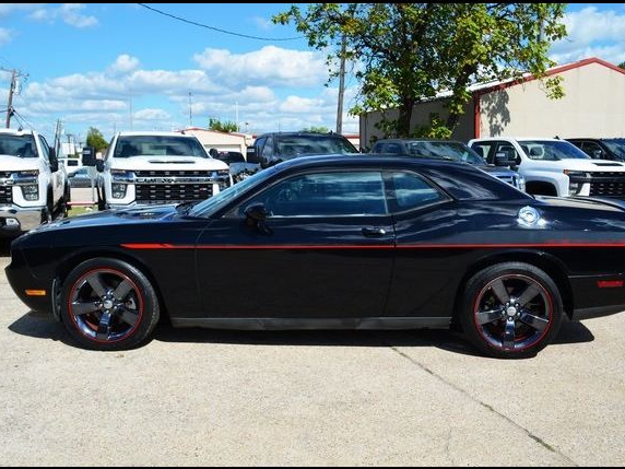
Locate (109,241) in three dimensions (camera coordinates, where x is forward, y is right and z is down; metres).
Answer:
(4.83, -1.57, 0.05)

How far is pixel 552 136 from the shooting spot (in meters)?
23.5

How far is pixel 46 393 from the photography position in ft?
13.4

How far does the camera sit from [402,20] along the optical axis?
20.0 m

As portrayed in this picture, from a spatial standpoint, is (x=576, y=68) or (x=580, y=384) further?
(x=576, y=68)

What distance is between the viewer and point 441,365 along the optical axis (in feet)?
14.9

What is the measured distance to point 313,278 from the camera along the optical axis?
184 inches

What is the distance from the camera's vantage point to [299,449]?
10.7 feet

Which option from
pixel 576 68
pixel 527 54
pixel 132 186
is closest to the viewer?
pixel 132 186

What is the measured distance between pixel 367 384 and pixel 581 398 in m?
1.38

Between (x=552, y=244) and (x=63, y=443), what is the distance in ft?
11.7

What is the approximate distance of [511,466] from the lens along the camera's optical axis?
310 cm

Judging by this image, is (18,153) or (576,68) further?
(576,68)

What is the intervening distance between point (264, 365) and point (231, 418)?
0.90 metres

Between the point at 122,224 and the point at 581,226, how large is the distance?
11.7ft

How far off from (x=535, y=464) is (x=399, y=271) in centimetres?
182

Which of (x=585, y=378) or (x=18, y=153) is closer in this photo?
(x=585, y=378)

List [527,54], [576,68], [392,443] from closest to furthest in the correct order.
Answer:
[392,443]
[527,54]
[576,68]

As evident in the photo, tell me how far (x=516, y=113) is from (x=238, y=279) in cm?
2054

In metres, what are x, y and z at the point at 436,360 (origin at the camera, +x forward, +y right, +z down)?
(4.67, 0.94, 0.95)

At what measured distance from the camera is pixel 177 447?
130 inches

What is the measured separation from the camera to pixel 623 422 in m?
3.59

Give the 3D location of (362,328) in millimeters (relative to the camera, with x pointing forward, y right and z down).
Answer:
(4789, 386, 728)
